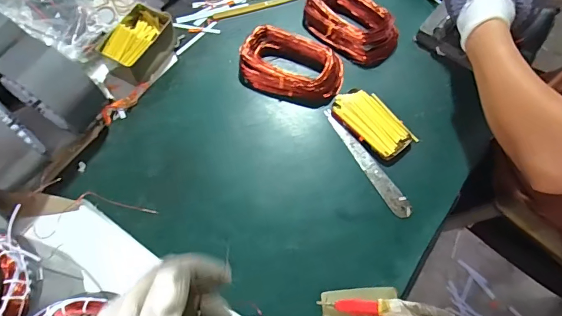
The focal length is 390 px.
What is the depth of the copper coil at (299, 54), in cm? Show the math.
Edge pixels: (238, 50), (342, 85)
Physical span ≈ 20.3 cm
Apparent span = √((342 − 238)² + (85 − 50)²) = 110 px
Depth = focal length × physical span ÷ apparent span = 390 × 20.3 ÷ 110 = 72.0 cm
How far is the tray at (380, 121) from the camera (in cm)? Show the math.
Edge pixels: (338, 94), (398, 154)
Physical span ≈ 14.8 cm
Apparent span = √((398 − 338)² + (154 − 94)²) = 85 px
Depth = focal length × physical span ÷ apparent span = 390 × 14.8 ÷ 85 = 67.9 cm
